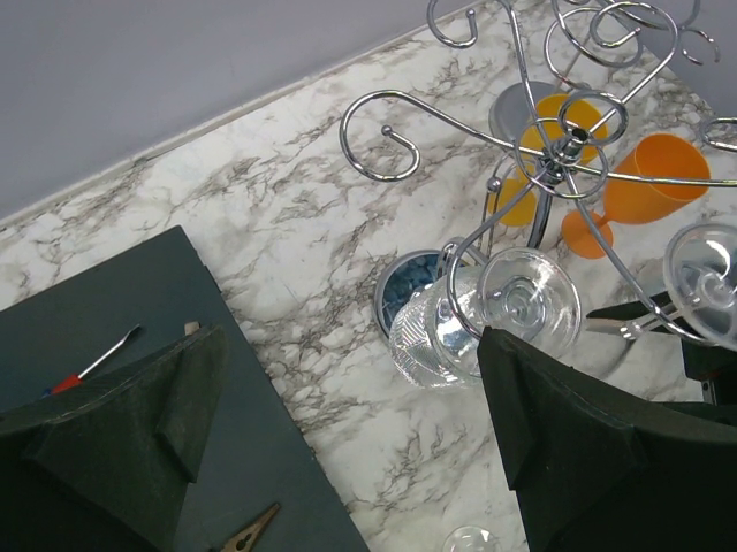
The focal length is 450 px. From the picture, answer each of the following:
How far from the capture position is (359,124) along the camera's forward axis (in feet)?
2.123

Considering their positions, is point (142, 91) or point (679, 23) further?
point (679, 23)

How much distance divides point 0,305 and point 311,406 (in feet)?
1.225

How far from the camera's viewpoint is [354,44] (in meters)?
0.684

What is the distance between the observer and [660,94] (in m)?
0.732

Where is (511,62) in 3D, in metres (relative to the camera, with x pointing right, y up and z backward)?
(0.224, 0.353, -0.720)

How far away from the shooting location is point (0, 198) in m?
0.529

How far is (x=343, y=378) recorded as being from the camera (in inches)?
20.57

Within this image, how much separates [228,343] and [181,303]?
2.73 inches

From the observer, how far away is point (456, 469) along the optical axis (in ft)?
1.648

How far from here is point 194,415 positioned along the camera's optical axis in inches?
4.97

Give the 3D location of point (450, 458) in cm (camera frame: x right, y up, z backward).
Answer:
(8.8, -19.9, -50.6)

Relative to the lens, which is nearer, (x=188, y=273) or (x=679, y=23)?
(x=188, y=273)

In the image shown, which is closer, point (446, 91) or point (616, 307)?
point (616, 307)

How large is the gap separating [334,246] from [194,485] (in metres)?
0.308

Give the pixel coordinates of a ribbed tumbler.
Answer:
[426, 338]

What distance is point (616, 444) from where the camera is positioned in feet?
0.231

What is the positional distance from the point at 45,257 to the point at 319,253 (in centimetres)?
32.6
